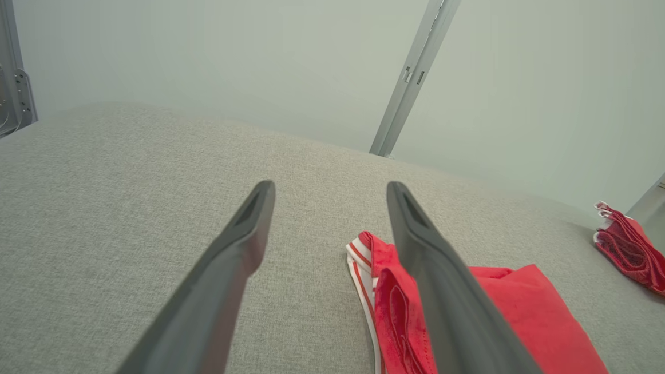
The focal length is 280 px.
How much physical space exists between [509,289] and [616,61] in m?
0.810

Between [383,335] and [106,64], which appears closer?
[383,335]

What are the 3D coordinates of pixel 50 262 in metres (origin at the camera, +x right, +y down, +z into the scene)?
(-0.201, 0.054, 0.186)

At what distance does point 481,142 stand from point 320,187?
643mm

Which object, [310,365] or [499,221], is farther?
[499,221]

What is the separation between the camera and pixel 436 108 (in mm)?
742

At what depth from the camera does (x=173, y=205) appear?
25.9cm

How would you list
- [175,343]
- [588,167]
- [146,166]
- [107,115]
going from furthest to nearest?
1. [588,167]
2. [107,115]
3. [146,166]
4. [175,343]

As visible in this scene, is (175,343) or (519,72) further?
(519,72)

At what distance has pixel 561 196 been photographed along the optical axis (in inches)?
36.61

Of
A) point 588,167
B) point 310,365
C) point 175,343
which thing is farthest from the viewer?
point 588,167

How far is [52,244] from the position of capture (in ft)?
0.643

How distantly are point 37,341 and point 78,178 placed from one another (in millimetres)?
159

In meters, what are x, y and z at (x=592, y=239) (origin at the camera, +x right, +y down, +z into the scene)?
(0.444, 0.090, 0.482)

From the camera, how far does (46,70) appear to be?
627 mm

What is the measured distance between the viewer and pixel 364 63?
2.185ft

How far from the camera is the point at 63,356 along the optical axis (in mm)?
152

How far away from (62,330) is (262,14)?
627mm

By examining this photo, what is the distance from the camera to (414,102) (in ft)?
2.387

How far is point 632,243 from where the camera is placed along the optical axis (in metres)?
0.416

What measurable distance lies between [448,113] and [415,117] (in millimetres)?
89

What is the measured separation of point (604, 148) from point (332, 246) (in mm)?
991

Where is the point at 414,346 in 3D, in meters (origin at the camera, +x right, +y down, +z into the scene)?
(0.054, 0.105, 0.190)
